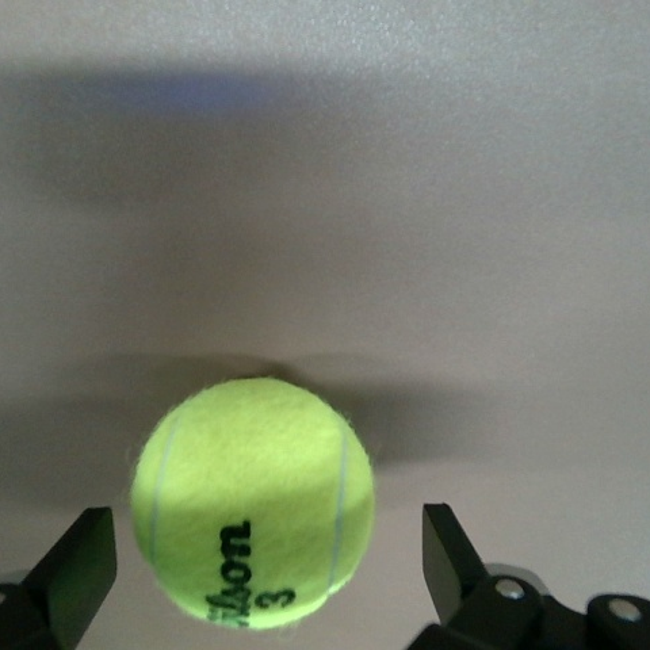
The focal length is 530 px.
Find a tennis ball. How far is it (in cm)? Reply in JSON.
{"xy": [253, 480], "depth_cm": 12.7}
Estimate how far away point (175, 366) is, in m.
0.165
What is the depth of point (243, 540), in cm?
12.7
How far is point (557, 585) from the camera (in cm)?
22.2
